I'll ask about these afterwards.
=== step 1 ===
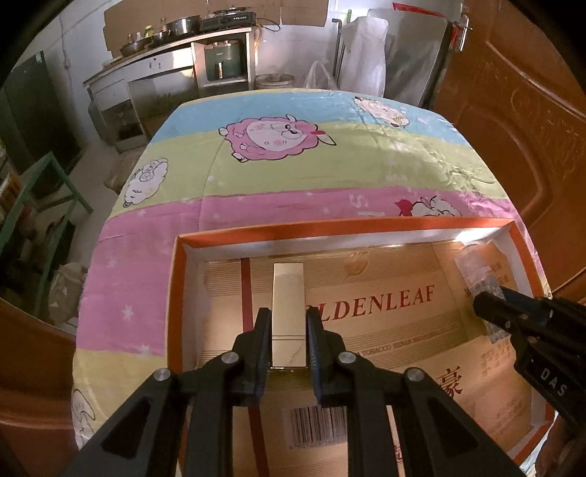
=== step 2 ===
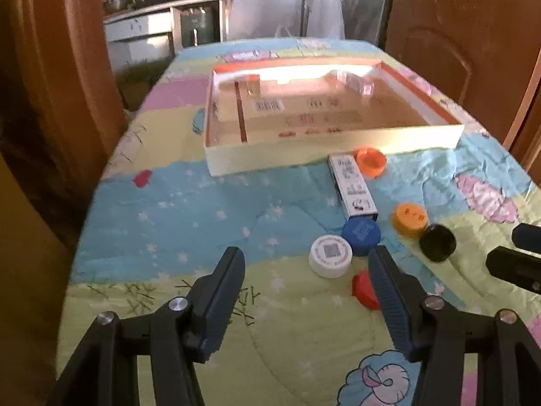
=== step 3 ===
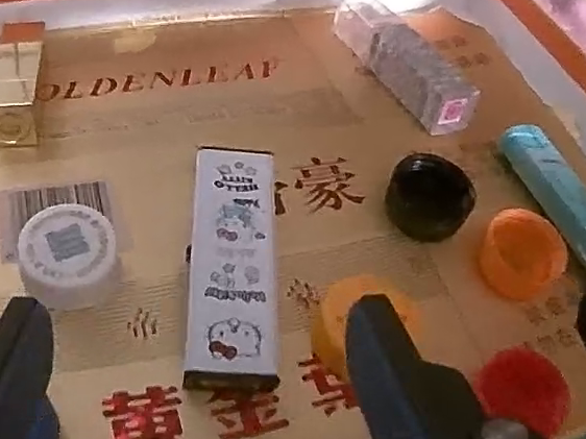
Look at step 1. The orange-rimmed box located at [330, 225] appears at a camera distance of 13.0 cm.
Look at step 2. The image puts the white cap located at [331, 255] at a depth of 17.5 cm.
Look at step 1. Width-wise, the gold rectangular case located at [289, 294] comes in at 1.7 cm.
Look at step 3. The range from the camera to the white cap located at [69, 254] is 17.4 cm.
